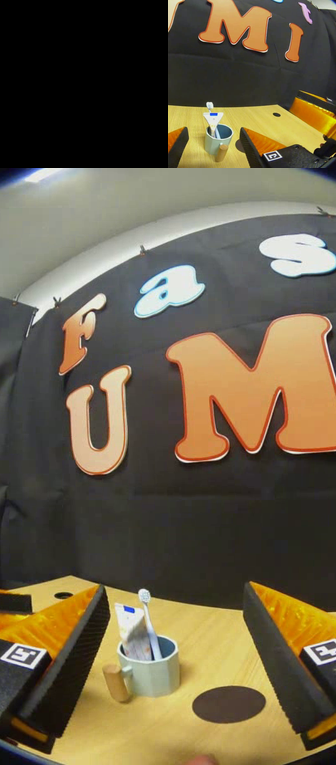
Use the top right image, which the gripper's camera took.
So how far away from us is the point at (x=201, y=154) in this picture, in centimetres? 24.3 centimetres.
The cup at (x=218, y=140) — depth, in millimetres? 226 millimetres.
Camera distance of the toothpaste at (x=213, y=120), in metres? 0.231 metres.
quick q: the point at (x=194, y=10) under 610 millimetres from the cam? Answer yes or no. Yes.
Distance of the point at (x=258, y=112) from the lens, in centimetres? 66.7 centimetres.
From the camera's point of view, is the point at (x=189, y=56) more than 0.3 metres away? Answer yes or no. Yes.
